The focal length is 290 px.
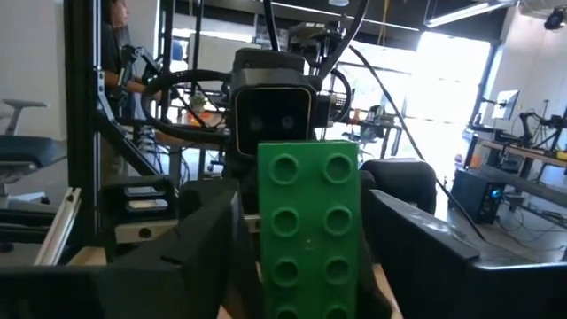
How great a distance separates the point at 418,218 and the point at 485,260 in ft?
0.07

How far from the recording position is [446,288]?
69 mm

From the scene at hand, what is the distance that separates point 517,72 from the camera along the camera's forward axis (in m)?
4.24

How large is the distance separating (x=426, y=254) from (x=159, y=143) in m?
1.53

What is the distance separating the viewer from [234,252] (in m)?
0.10

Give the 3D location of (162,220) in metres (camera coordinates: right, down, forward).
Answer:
(-0.063, 0.033, 0.152)

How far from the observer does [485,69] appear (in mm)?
4455

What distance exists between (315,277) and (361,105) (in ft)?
14.75

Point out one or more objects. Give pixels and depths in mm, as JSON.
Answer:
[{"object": "long side walls", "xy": [262, 266], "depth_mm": 91}]

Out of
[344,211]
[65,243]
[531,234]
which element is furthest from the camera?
[531,234]

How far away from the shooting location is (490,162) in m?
3.25

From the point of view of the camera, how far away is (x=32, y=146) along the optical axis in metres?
1.82

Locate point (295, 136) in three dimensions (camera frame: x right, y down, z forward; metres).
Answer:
(0.008, -0.012, 0.169)

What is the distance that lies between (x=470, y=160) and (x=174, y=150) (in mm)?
3481

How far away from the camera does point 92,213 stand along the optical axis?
47.1 cm

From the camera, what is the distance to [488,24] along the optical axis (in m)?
4.34

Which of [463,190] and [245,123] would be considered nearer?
[245,123]

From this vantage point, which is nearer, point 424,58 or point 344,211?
point 344,211
